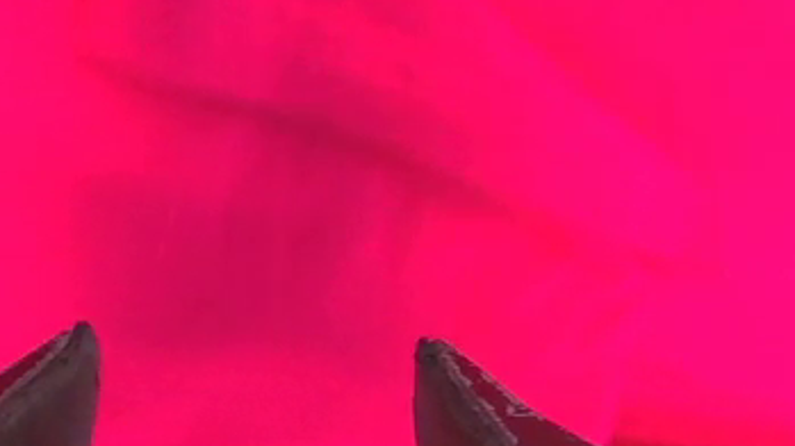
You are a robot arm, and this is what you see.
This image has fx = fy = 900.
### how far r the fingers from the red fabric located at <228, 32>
7.0 cm.

